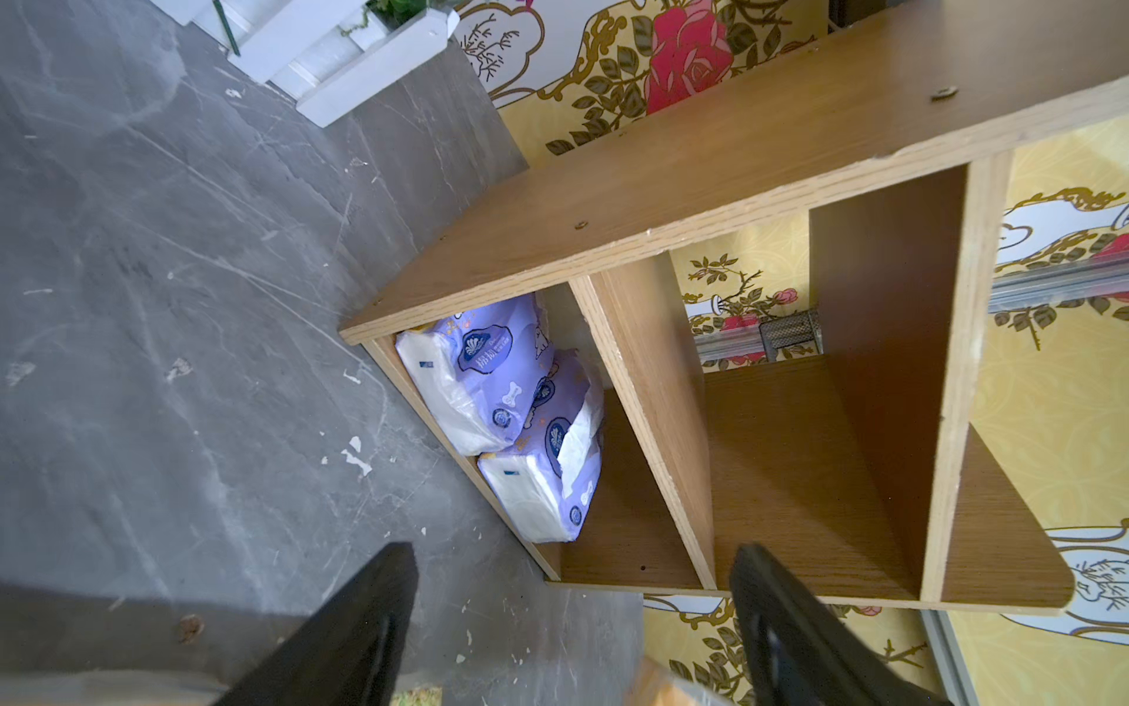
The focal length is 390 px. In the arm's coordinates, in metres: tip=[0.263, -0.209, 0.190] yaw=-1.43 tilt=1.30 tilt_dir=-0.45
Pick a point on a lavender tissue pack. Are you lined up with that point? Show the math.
Lavender tissue pack: pixel (476, 359)
Where the gripper would land, going straight down: (177, 561)
Error right in the image ≈ 0.097 m
Error up in the image ≈ 0.115 m
Image right, in the arm's axes = (cos(yaw), sin(yaw)) = (cos(-1.43), sin(-1.43)) = (0.140, -0.990)
Image up, in the arm's axes = (-sin(yaw), cos(yaw)) = (0.990, 0.140)
Move = error right · image right + error up · image up = 0.097 · (0.140, -0.990) + 0.115 · (0.990, 0.140) = (0.127, -0.080) m
Target = tip + move = (0.263, -0.209) + (0.127, -0.080) = (0.390, -0.289) m
Distance to move = √(0.127² + (-0.080)²) = 0.150 m
Lined up (within 0.02 m)? 0.150 ≥ 0.02, so no
